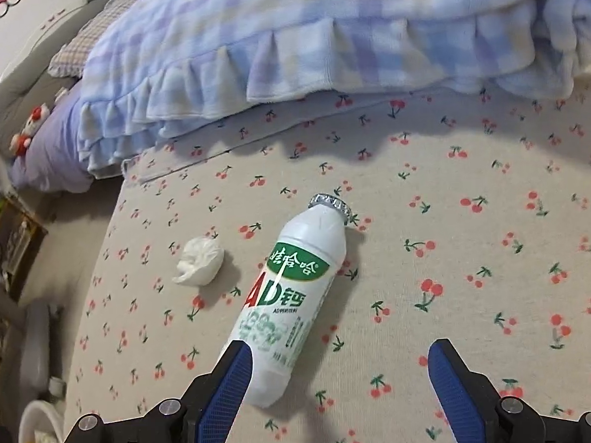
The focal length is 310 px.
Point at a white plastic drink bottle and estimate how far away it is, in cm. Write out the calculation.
Position in the image: (289, 299)
Edge pixels: (253, 283), (318, 313)
Apparent size = √((318 − 253)² + (313 − 283)²) = 72 px
True size ≈ 3.5 cm
Depth = focal length × true size / apparent size = 310 × 3.5 / 72 = 15.1 cm
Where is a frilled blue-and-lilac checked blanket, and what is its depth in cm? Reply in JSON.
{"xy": [340, 13], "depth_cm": 15.1}
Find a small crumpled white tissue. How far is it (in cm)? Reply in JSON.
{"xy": [199, 261], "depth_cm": 18.5}
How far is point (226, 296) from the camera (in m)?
0.192
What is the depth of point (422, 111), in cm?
21.8
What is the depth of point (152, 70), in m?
0.229
